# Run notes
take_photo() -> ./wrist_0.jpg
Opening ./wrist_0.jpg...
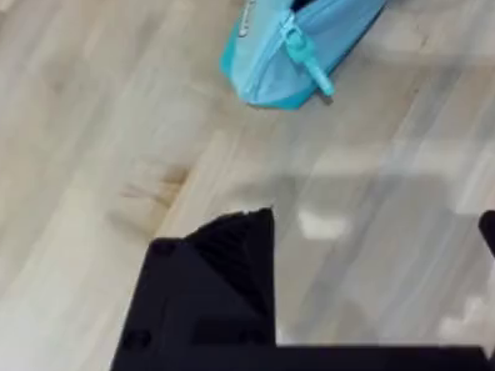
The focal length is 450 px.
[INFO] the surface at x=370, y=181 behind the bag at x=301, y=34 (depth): 3.1 inches
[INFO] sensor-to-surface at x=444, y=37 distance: 14.8 inches
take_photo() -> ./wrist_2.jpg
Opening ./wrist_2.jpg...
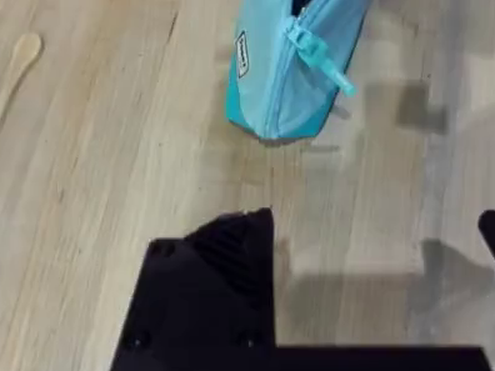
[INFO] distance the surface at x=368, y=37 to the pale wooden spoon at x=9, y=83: 12.6 inches
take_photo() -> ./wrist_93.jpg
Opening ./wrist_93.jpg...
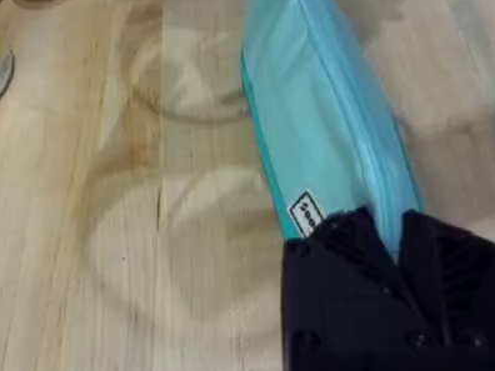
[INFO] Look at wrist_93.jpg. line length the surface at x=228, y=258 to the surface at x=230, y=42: 7.1 inches
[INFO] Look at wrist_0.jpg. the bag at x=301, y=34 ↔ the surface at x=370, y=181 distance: 5.6 inches
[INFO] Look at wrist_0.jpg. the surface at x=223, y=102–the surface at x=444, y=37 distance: 7.7 inches
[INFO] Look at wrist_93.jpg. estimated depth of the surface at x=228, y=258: 11.0 inches
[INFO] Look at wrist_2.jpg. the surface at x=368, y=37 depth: 14.9 inches
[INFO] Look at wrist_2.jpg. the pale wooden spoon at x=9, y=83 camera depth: 16.6 inches
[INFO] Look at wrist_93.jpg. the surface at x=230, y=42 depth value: 14.4 inches
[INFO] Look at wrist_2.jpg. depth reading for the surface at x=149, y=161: 15.0 inches
